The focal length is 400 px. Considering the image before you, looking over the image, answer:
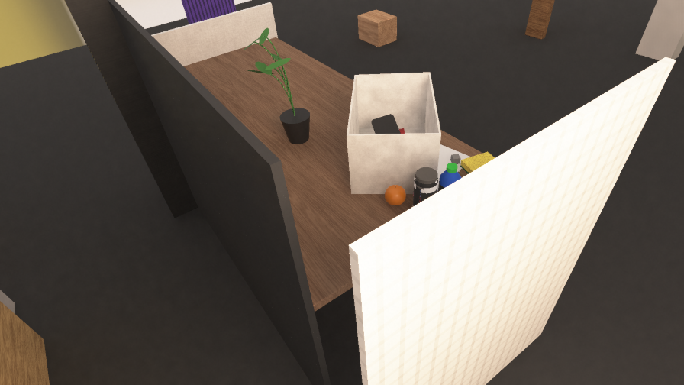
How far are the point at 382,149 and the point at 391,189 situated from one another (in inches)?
4.88

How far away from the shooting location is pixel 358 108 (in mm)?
1485

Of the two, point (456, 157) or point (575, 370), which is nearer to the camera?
point (456, 157)

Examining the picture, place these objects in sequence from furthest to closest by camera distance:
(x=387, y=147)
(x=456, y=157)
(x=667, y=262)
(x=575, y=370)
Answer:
(x=667, y=262) → (x=575, y=370) → (x=456, y=157) → (x=387, y=147)

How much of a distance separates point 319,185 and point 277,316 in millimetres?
517

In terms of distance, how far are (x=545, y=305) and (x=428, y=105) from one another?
30.25 inches

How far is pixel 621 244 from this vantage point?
1.845 meters

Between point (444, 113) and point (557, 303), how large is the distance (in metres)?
1.545

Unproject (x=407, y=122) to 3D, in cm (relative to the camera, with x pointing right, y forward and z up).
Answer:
(24.6, 150.7, 26.3)

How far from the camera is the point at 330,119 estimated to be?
5.287 ft

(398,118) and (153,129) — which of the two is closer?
(398,118)

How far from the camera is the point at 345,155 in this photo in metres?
1.422

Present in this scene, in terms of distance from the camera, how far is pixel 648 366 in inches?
56.45

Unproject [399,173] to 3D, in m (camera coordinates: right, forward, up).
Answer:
(0.172, 1.196, 0.056)

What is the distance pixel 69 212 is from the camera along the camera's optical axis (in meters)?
2.314

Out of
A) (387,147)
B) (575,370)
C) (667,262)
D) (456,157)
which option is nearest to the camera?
(387,147)

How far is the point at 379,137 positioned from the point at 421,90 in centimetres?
40.5

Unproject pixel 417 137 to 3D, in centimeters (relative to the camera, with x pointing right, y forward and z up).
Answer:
(21.0, 110.6, 15.1)

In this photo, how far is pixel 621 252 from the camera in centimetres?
181.0

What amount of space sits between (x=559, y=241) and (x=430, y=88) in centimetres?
61.4

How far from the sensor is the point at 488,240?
2.409 feet

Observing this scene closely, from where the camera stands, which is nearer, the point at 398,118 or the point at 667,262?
the point at 398,118

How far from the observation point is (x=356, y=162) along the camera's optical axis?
1.181 meters
